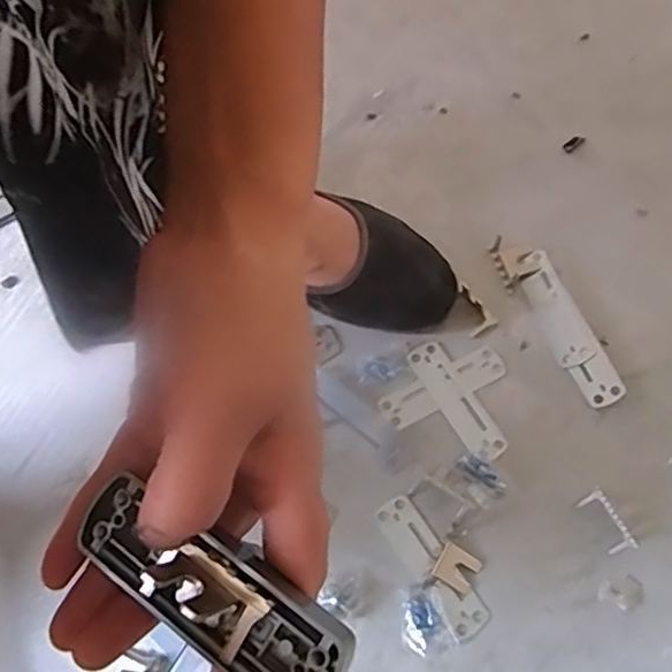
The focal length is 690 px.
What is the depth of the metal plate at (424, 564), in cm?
44.4
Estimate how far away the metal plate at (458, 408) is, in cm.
49.0
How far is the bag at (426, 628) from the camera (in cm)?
42.8
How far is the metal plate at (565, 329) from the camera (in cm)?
51.3
